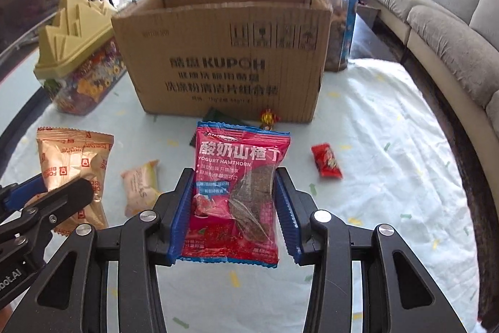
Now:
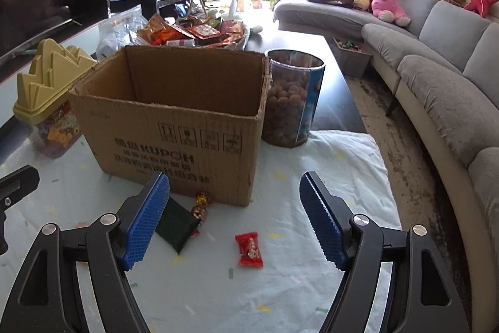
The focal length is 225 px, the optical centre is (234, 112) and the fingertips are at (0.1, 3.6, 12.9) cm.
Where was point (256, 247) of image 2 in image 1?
[333, 156]
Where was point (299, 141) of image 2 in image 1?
[342, 65]
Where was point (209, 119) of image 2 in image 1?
[287, 10]
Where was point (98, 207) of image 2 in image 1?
[143, 152]
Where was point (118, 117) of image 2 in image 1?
[179, 29]
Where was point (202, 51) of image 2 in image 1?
out of view
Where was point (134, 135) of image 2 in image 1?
[197, 48]
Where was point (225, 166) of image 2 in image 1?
[297, 68]
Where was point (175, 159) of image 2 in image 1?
[244, 68]
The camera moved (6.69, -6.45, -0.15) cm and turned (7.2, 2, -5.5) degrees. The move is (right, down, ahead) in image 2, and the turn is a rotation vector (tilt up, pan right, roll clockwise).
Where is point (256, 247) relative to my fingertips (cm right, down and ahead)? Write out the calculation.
Match in image 1: (333, 156)
Lens distortion: too large to triangulate
Estimated depth ≈ 21.3 cm
Right of the camera ≈ 2.4 cm
Down from the camera ≈ 14.7 cm
Offset = (right, down, depth) − fingertips = (2.4, 14.7, 21.3) − (0.1, 3.6, 12.9) = (2.3, 11.1, 8.4) cm
Would the fingertips close on that exact spot? no
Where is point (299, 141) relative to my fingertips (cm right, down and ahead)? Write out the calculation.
Match in image 1: (342, 65)
Lens distortion: too large to triangulate
Estimated depth ≈ 35.5 cm
Right of the camera ≈ 10.7 cm
Down from the camera ≈ 4.7 cm
Offset = (right, down, depth) − fingertips = (10.7, 4.7, 35.5) − (0.1, 3.6, 12.9) = (10.6, 1.1, 22.6) cm
Would the fingertips close on that exact spot? no
